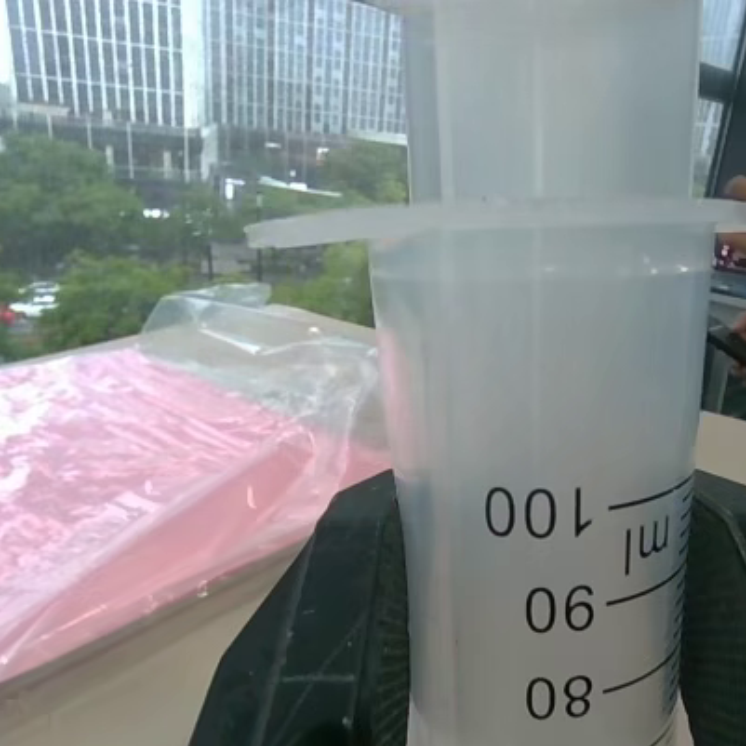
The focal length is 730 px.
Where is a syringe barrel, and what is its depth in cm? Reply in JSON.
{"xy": [546, 348], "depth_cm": 7.1}
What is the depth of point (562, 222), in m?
0.069
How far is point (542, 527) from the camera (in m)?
0.074
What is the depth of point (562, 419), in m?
0.072
